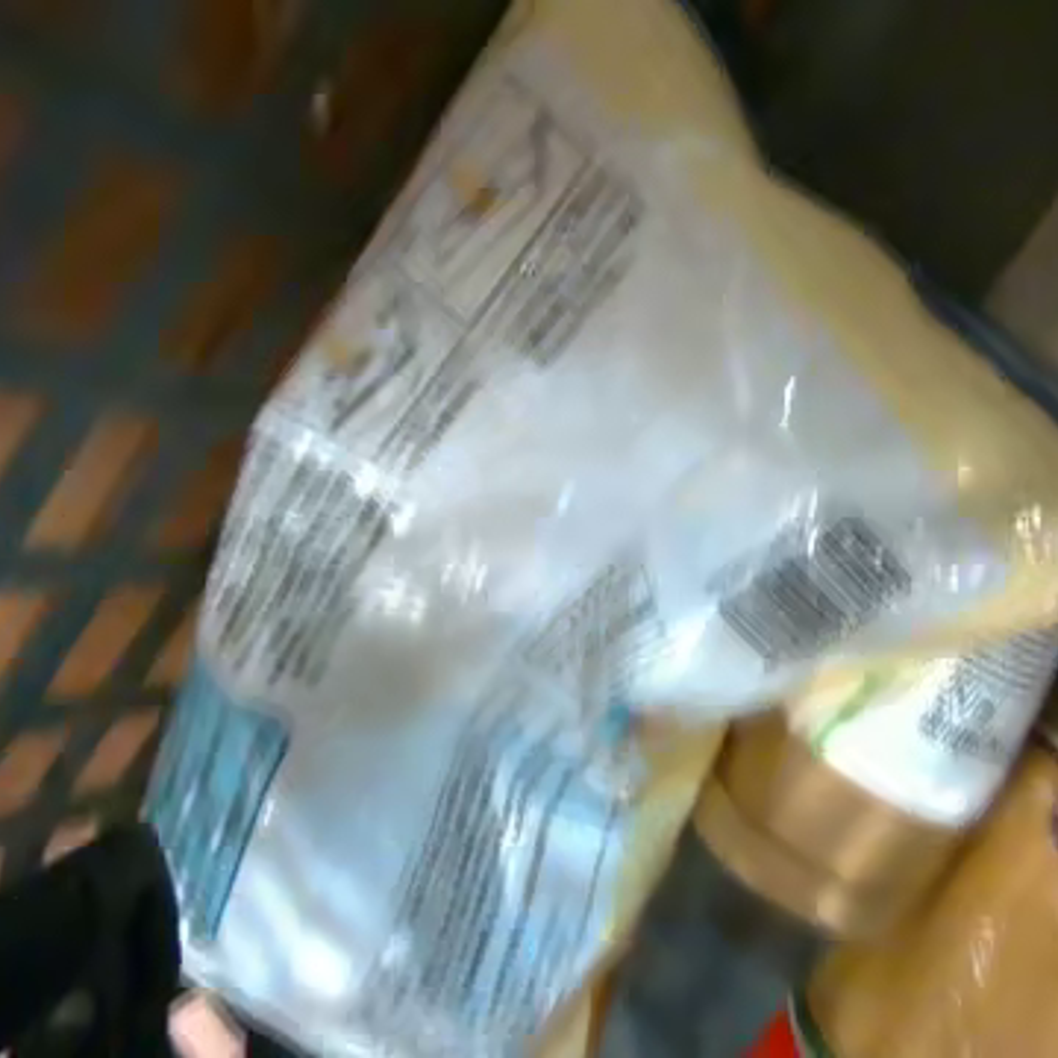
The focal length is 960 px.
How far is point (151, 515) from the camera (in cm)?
17.2
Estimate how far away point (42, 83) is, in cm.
11.6
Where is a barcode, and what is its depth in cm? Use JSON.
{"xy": [827, 589], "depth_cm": 14.4}
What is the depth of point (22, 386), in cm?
13.7
